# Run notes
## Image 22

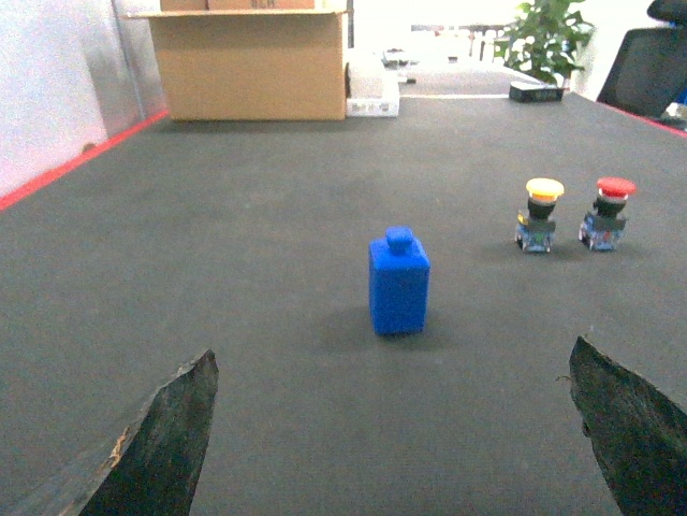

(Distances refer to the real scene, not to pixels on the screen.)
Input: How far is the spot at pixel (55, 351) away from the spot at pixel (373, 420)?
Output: 28.5 centimetres
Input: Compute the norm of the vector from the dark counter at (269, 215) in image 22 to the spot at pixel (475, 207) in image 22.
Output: 29.6 centimetres
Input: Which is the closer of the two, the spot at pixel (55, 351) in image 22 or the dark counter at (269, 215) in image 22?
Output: the spot at pixel (55, 351) in image 22
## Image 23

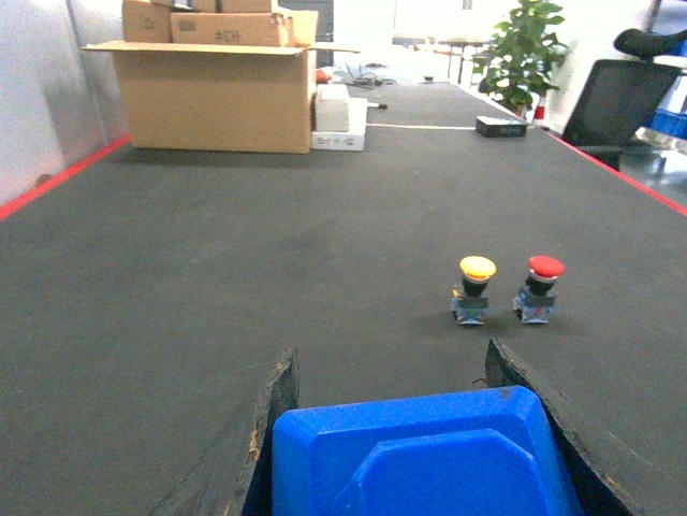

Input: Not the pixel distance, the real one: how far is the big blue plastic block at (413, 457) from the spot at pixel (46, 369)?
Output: 51.2 centimetres
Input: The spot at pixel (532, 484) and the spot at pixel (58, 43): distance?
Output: 124.9 centimetres
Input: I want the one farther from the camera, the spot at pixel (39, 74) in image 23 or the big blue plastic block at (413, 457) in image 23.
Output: the spot at pixel (39, 74) in image 23
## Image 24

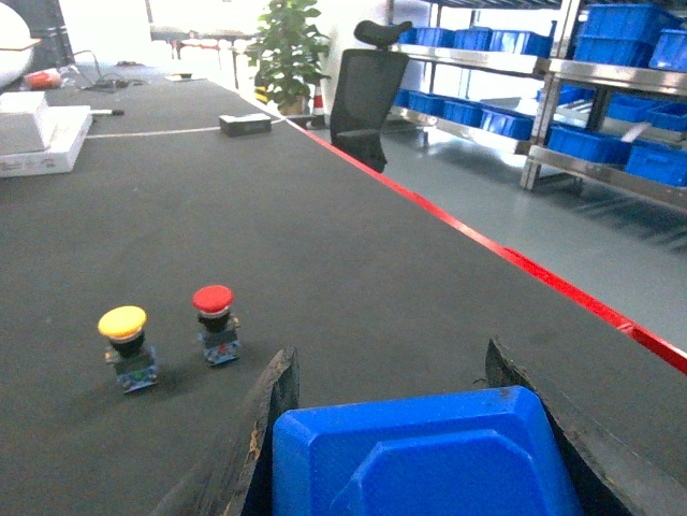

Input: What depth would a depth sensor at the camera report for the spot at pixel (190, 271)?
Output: 61.6 centimetres
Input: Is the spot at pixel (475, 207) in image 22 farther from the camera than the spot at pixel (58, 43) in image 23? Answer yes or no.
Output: no
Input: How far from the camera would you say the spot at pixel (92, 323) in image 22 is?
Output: 41.3 centimetres
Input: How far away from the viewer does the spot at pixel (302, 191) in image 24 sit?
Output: 90.4 centimetres
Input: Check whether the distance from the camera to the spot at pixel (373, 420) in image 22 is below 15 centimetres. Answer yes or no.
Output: no
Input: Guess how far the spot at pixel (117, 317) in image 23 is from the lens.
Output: 52.5 centimetres
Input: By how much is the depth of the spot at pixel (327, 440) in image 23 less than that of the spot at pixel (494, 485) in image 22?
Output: 20.9 centimetres
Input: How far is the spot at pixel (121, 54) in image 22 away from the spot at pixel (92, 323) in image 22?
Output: 93.6 centimetres
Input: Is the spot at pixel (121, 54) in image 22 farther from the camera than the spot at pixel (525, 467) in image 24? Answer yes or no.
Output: yes
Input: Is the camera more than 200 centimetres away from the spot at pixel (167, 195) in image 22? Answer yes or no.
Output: no
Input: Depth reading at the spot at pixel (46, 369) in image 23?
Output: 44.8 centimetres
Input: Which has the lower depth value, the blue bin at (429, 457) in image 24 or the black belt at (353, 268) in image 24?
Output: the blue bin
